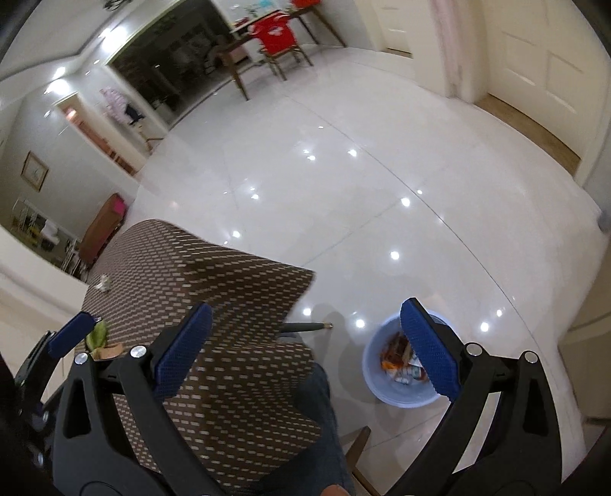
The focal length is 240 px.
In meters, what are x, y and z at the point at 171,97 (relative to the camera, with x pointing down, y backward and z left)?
(-3.010, -3.853, 2.913)

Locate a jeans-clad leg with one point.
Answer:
(325, 420)

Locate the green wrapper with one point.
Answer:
(97, 336)

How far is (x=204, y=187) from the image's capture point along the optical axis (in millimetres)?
1784

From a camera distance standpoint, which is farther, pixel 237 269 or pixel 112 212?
pixel 112 212

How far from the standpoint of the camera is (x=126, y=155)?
3100 millimetres

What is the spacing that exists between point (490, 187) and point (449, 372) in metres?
1.117

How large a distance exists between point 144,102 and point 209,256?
4.714 metres

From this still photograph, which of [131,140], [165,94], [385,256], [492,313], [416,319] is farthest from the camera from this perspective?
[165,94]

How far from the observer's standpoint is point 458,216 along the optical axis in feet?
2.732

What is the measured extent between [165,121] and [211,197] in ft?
11.851

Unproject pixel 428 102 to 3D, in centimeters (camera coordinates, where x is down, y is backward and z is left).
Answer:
(-88.2, -121.9, -80.8)

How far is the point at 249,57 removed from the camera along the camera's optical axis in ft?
10.683

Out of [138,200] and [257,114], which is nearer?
[257,114]

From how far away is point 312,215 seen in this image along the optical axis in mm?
1159

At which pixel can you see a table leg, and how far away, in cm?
(306, 326), 77.9 cm

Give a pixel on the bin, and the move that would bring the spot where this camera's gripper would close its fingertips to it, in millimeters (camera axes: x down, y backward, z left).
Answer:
(372,376), offset (328, -388, -173)

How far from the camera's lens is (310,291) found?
966mm

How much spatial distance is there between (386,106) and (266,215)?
1083 millimetres

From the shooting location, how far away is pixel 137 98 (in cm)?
291.3

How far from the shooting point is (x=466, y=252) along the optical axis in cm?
75.5
